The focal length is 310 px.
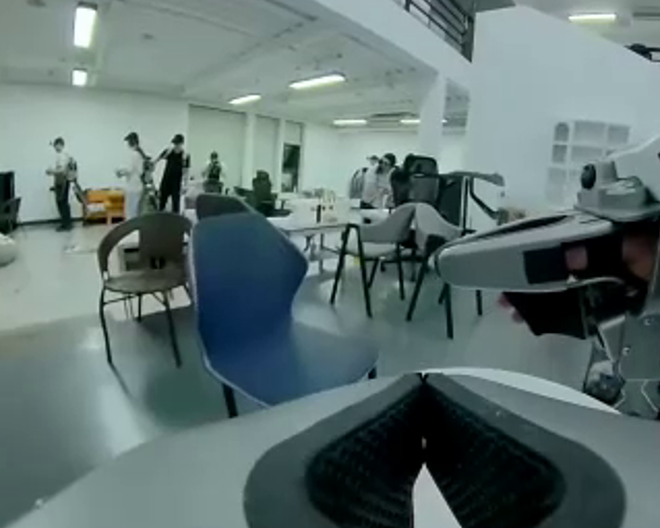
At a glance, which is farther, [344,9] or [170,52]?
[170,52]

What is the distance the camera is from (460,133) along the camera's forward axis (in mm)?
7886

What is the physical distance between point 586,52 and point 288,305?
6053mm

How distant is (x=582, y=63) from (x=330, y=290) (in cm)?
557.8

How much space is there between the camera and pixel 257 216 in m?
1.477

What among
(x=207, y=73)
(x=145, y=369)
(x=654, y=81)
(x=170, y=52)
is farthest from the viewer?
(x=207, y=73)

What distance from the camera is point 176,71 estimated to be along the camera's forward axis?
6.517 meters

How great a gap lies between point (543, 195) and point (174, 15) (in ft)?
22.093

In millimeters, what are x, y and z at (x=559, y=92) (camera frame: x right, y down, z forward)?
(3840, -2962, 3871)

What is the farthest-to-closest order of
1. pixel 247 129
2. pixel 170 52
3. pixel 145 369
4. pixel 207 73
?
1. pixel 247 129
2. pixel 207 73
3. pixel 170 52
4. pixel 145 369

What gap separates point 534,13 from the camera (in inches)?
147.84

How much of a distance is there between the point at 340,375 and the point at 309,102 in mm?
7914

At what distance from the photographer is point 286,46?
175.90 inches

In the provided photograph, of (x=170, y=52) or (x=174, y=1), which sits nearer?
(x=174, y=1)

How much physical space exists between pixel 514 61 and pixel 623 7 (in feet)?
20.617

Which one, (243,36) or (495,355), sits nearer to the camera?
(495,355)

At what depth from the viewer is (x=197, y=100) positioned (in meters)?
8.025

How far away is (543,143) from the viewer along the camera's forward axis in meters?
4.325

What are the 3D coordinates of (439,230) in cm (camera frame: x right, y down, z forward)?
(108.5, -32.2, 297.3)

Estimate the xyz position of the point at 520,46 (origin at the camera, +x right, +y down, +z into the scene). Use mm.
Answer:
(3328, -4043, 4159)

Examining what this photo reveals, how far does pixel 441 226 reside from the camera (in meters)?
3.001

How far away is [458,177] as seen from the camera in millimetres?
4131

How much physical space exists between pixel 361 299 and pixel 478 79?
4.888m
